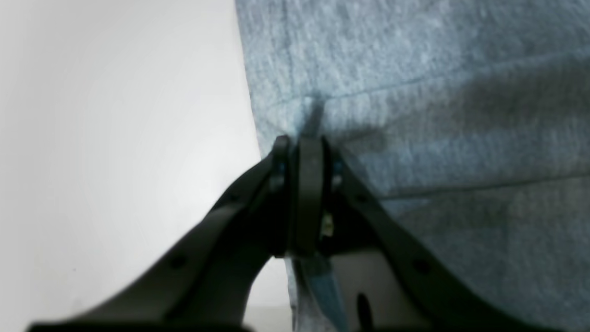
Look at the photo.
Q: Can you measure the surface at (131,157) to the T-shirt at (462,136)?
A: Approx. 0.173 m.
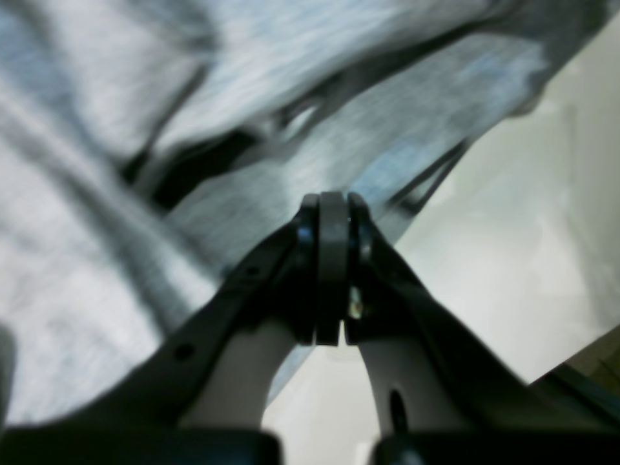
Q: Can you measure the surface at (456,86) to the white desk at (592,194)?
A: Approx. 0.083 m.
